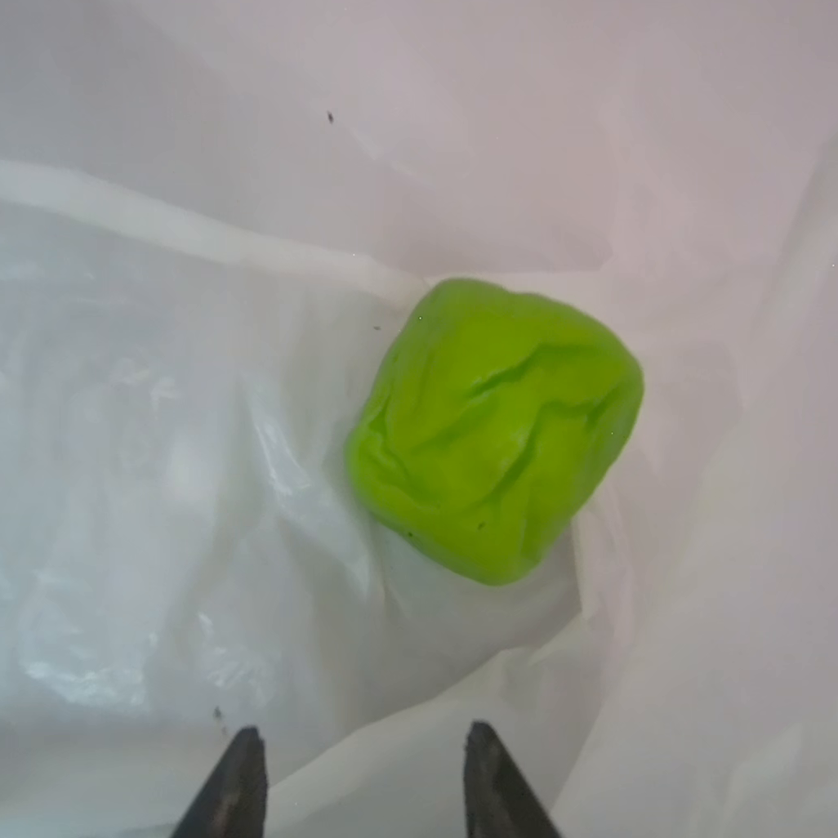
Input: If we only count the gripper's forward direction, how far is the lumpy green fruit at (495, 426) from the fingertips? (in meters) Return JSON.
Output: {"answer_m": 0.059}
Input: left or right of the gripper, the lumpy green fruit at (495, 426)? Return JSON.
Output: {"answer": "right"}
